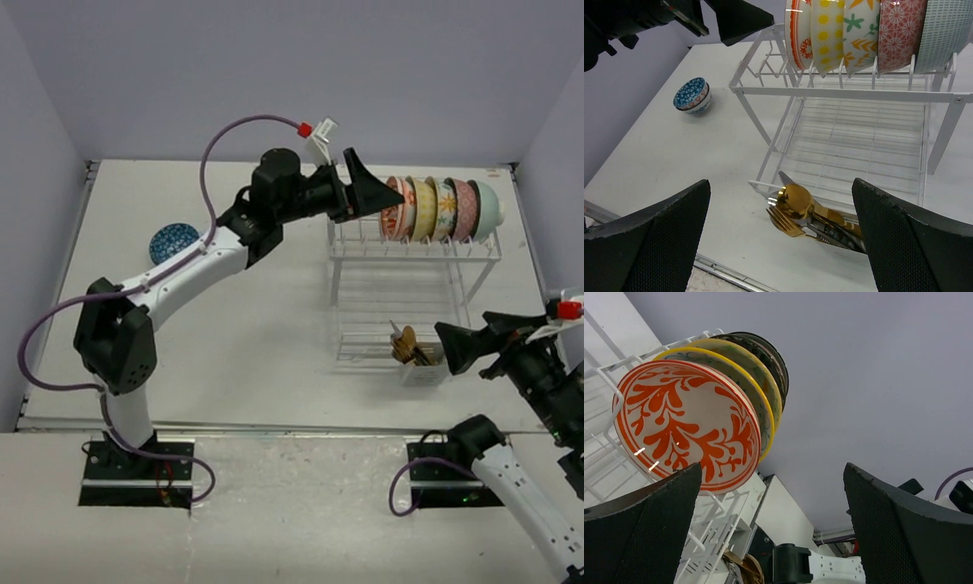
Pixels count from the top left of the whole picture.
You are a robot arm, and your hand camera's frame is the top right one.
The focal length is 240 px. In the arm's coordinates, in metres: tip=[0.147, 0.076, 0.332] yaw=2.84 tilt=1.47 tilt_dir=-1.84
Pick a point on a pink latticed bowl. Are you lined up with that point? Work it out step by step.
Pink latticed bowl: at (900, 30)
Where the gripper would land if lowered vertically: (843, 260)
Error right in the image ≈ 0.108 m
Error up in the image ≈ 0.147 m
Image right, in the arm's axes = (cos(yaw), sin(yaw)) = (cos(2.84), sin(2.84)) = (-0.955, 0.297)
Image up, in the arm's axes = (-sin(yaw), cos(yaw)) = (-0.297, -0.955)
Move = error right × image right + error up × image up = 0.108 × (-0.955, 0.297) + 0.147 × (-0.297, -0.955) = (-0.147, -0.108) m
Target = tip + move = (0.147, 0.076) + (-0.147, -0.108) = (0.000, -0.032) m
Distance to move = √((-0.147)² + (-0.108)²) = 0.182 m
Lined up (within 0.02 m)? 0.182 ≥ 0.02, so no
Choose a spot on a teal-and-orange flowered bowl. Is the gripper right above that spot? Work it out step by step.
Teal-and-orange flowered bowl: at (860, 30)
Where the gripper would land if lowered vertically: (843, 260)
Error right in the image ≈ 0.074 m
Error up in the image ≈ 0.158 m
Image right, in the arm's axes = (cos(yaw), sin(yaw)) = (cos(2.84), sin(2.84)) = (-0.955, 0.297)
Image up, in the arm's axes = (-sin(yaw), cos(yaw)) = (-0.297, -0.955)
Move = error right × image right + error up × image up = 0.074 × (-0.955, 0.297) + 0.158 × (-0.297, -0.955) = (-0.118, -0.129) m
Target = tip + move = (0.147, 0.076) + (-0.118, -0.129) = (0.029, -0.053) m
Distance to move = √((-0.118)² + (-0.129)²) = 0.175 m
Lined up (within 0.02 m)? 0.175 ≥ 0.02, so no
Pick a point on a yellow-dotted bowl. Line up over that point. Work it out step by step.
Yellow-dotted bowl: at (826, 33)
Where the gripper would land if lowered vertically: (843, 260)
Error right in the image ≈ 0.042 m (as if seen from straight overhead; perspective puts the point's pixel left of the landing spot)
Error up in the image ≈ 0.169 m
Image right, in the arm's axes = (cos(yaw), sin(yaw)) = (cos(2.84), sin(2.84)) = (-0.955, 0.297)
Image up, in the arm's axes = (-sin(yaw), cos(yaw)) = (-0.297, -0.955)
Move = error right × image right + error up × image up = 0.042 × (-0.955, 0.297) + 0.169 × (-0.297, -0.955) = (-0.090, -0.149) m
Target = tip + move = (0.147, 0.076) + (-0.090, -0.149) = (0.057, -0.073) m
Distance to move = √((-0.090)² + (-0.149)²) = 0.174 m
Lined up to begin with (within 0.02 m)? 0.174 ≥ 0.02, so no
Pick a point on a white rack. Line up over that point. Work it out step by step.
White rack: at (844, 92)
Where the gripper would land if lowered vertically: (843, 260)
Error right in the image ≈ 0.050 m
Error up in the image ≈ 0.146 m
Image right, in the arm's axes = (cos(yaw), sin(yaw)) = (cos(2.84), sin(2.84)) = (-0.955, 0.297)
Image up, in the arm's axes = (-sin(yaw), cos(yaw)) = (-0.297, -0.955)
Move = error right × image right + error up × image up = 0.050 × (-0.955, 0.297) + 0.146 × (-0.297, -0.955) = (-0.091, -0.125) m
Target = tip + move = (0.147, 0.076) + (-0.091, -0.125) = (0.056, -0.049) m
Distance to move = √((-0.091)² + (-0.125)²) = 0.155 m
Lined up to begin with (within 0.02 m)? 0.155 ≥ 0.02, so no
